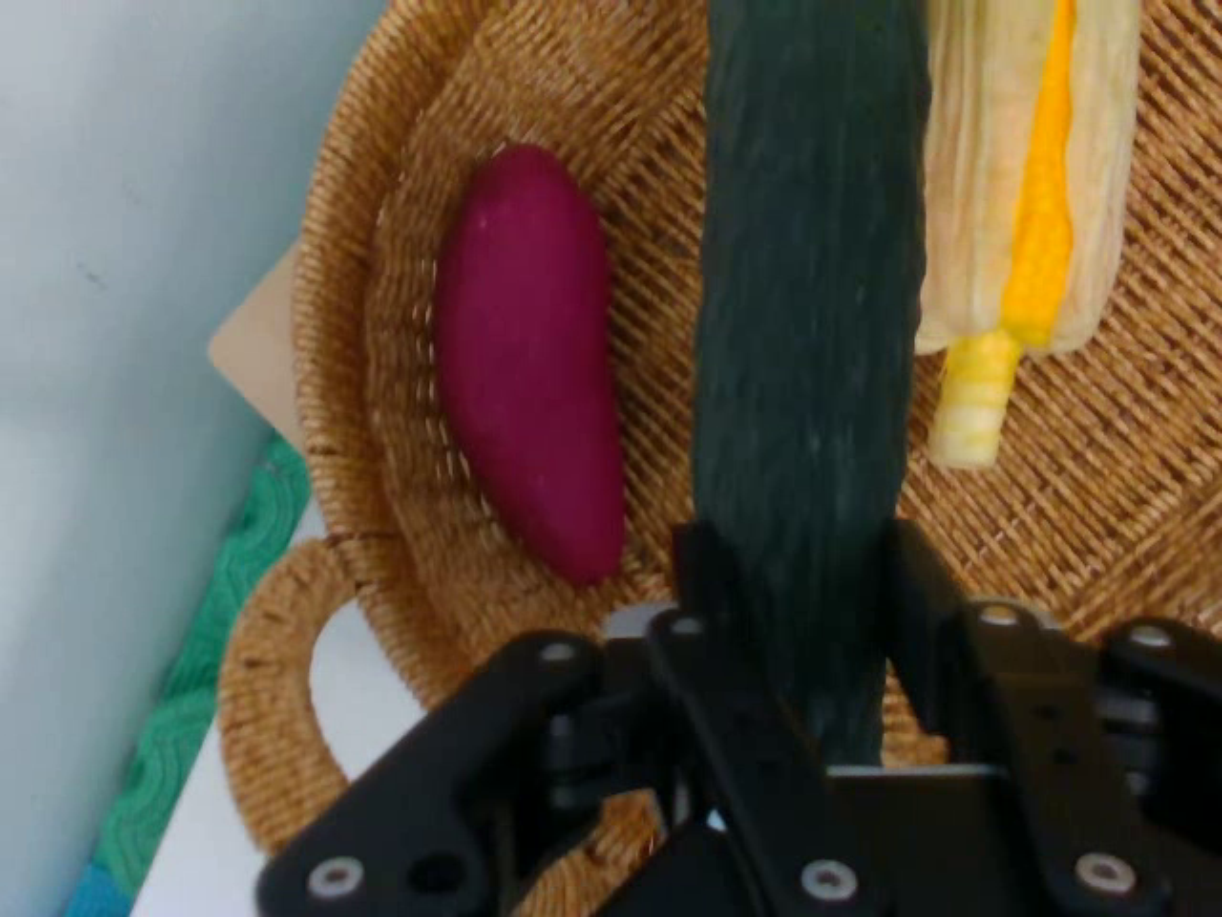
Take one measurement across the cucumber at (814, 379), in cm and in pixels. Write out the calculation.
Actual size ≈ 3.3 cm
Endpoints: (696, 375), (909, 383)
Size in pixels = √((909 − 696)² + (383 − 375)²) = 213 px
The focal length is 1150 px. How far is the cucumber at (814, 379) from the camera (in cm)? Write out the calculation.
Distance = focal length × actual size / size in pixels = 1150 × 3.3 / 213 = 17.8 cm
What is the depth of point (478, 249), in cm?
29.7
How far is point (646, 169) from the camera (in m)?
0.332
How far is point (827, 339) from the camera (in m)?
0.174
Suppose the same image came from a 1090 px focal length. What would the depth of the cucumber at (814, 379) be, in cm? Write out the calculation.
Distance = focal length × actual size / size in pixels = 1090 × 3.3 / 213 = 16.9 cm
